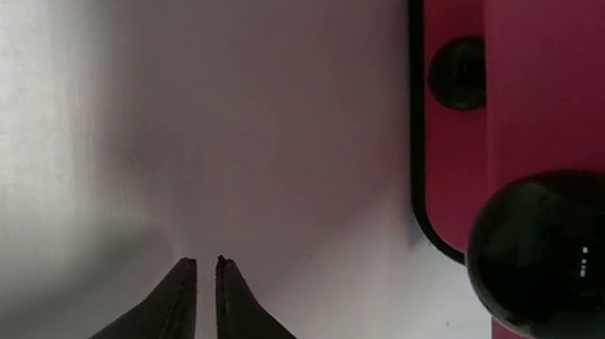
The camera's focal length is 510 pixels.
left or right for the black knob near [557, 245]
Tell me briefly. Measured against the claw, the black knob near [557, 245] lies right.
